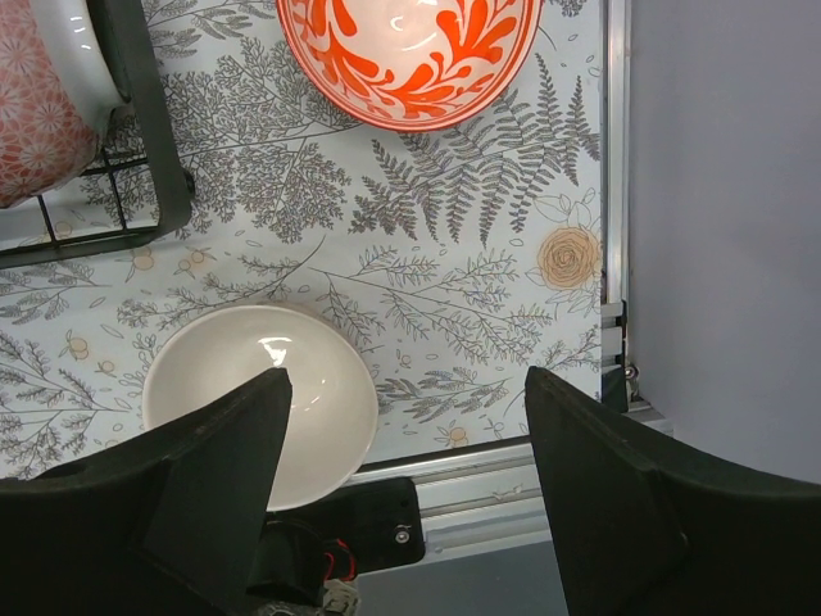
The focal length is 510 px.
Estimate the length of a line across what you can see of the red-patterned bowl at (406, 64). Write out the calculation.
True size: about 9.8 cm
Edge pixels: (300, 65), (521, 65)
Apparent size = 521 - 300 = 221 px
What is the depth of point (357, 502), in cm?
35.1
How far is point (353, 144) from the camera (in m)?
0.282
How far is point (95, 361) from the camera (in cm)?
30.0
